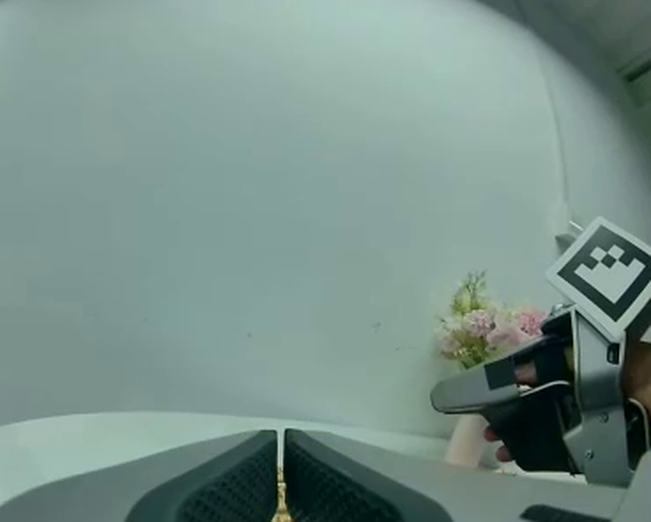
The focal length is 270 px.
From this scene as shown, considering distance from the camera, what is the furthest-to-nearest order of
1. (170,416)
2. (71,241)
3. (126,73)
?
(126,73), (71,241), (170,416)

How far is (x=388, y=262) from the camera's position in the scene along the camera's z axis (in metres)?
0.566

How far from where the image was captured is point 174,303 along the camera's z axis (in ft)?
1.537

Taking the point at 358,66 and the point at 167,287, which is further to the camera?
the point at 358,66

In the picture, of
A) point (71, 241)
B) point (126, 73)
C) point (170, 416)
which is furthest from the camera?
point (126, 73)

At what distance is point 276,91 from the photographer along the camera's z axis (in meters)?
0.575

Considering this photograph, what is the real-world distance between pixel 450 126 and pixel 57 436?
3.231 feet

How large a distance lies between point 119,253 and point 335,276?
45.3cm

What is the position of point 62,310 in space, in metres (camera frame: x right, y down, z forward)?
(-0.572, 0.091, 0.413)

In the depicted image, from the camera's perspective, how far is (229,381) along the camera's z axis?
46.8cm

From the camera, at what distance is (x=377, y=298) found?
552 millimetres

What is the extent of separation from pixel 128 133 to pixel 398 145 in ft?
2.034

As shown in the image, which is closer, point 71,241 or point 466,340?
point 466,340

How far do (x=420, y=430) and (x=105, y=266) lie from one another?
0.788 metres

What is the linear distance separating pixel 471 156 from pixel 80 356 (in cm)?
104.1

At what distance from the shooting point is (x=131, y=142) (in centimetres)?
49.6

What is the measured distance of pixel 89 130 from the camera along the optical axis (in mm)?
480

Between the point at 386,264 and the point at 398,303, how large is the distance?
0.280 feet

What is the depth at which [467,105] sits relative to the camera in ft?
2.236

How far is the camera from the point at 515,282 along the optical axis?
0.634 metres

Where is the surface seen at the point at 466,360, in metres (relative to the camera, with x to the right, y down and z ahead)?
(0.234, 0.154, 0.404)

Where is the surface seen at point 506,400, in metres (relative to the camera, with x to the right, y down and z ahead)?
(0.128, 0.090, 0.156)

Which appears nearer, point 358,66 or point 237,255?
point 237,255
